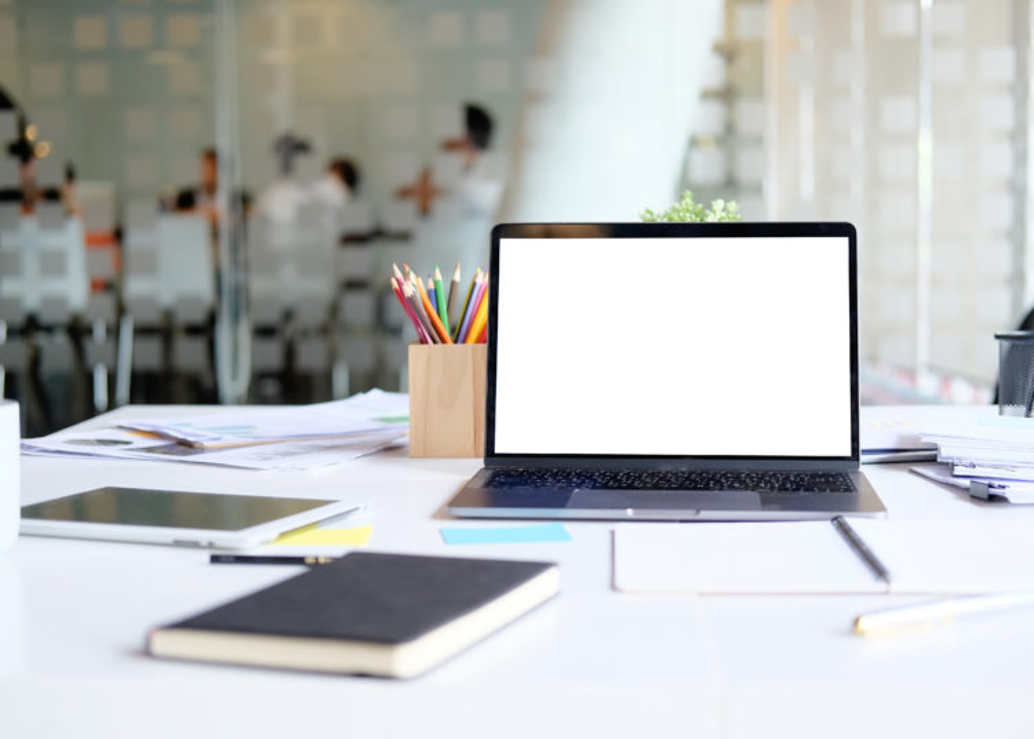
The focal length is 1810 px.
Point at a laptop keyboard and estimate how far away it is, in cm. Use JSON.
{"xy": [674, 480], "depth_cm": 142.6}
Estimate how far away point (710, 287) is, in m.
1.515
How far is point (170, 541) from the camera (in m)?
1.248
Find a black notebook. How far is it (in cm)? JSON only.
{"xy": [366, 615], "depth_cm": 102.0}
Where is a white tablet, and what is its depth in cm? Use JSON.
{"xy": [178, 517], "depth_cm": 129.0}
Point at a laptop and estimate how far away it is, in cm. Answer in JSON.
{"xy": [672, 372], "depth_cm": 149.6}
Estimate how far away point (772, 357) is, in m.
1.491
